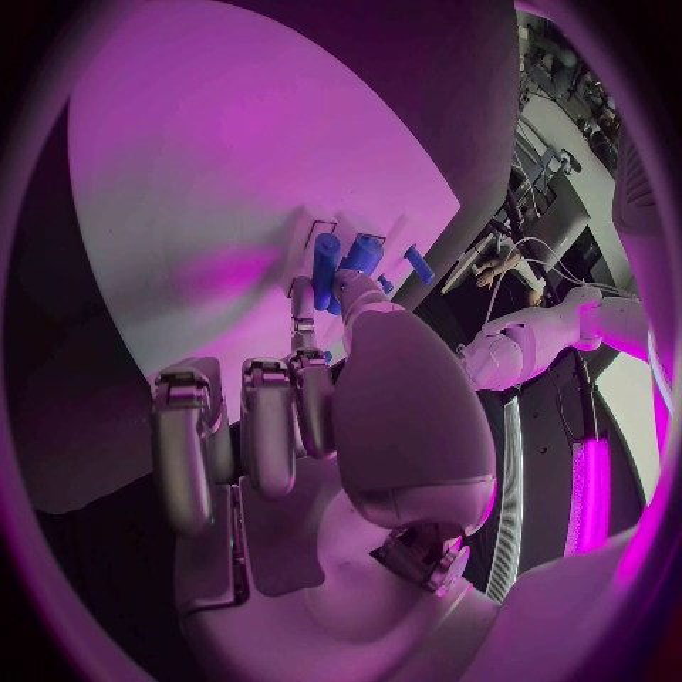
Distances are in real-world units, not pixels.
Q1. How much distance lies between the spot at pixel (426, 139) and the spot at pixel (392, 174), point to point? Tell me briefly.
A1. It's about 4.2cm.

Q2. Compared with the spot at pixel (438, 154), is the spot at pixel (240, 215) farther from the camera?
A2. no

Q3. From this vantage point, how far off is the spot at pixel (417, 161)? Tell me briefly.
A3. Looks like 12.6cm.

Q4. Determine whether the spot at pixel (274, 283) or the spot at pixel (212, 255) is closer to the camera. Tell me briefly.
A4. Pretty sure it's the spot at pixel (212, 255).

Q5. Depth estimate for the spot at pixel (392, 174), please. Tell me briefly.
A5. Depth: 12.5cm.

